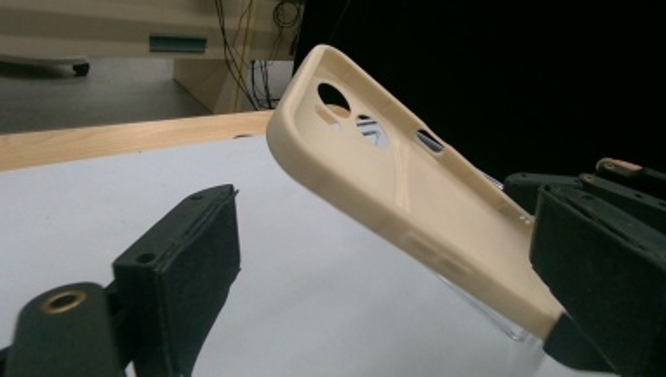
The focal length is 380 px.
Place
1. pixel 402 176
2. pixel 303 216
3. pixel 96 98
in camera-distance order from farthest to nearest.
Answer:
1. pixel 96 98
2. pixel 303 216
3. pixel 402 176

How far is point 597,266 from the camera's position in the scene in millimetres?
73

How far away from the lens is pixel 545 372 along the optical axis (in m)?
0.295

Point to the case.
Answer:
(411,190)

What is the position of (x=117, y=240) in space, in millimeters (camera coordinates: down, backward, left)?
(40, -293, 165)

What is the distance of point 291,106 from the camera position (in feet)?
0.378

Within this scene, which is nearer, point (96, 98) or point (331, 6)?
point (331, 6)

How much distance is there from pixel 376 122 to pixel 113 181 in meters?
0.279

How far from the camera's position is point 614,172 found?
0.200 m

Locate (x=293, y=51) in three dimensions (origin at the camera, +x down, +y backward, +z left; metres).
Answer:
(-0.642, -1.757, 0.186)

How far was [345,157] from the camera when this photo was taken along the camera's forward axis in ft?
0.446

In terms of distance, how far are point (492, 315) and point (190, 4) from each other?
1.429 m

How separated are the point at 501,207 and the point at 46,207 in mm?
332

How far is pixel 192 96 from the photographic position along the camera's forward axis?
1921 millimetres

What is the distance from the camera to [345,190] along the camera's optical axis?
107mm

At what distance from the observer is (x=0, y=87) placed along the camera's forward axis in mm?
1511

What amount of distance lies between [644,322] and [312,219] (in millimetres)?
323

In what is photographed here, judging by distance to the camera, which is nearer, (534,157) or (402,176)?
(402,176)
